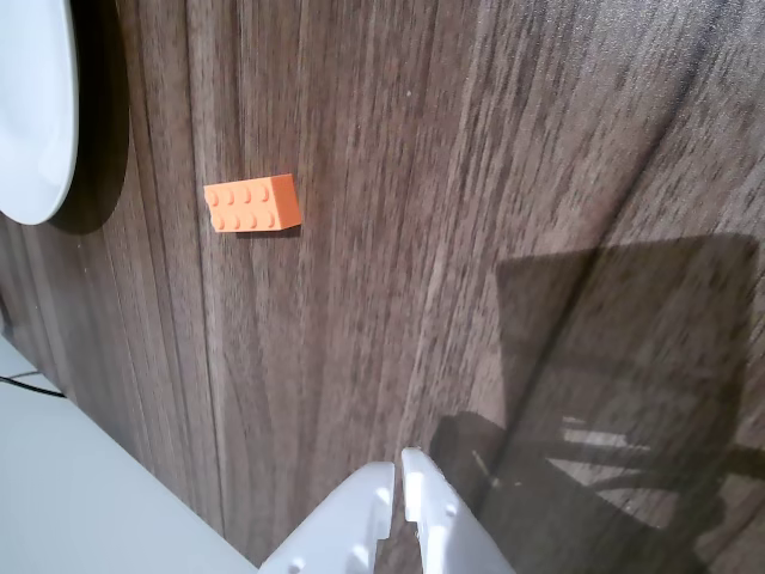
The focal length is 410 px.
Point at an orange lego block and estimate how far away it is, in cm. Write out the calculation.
Position in the image: (261, 203)
Edges: (248, 179), (256, 230)
Span in the image = sqrt((256 - 248)^2 + (230 - 179)^2) = 52 px
Actual span ≈ 1.7 cm
Distance = focal length * actual span / span in the image = 410 * 1.7 / 52 = 13.4 cm
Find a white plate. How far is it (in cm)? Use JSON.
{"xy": [38, 60], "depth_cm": 19.5}
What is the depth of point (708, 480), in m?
0.096
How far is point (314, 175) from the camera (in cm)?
13.5
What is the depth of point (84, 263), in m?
0.262
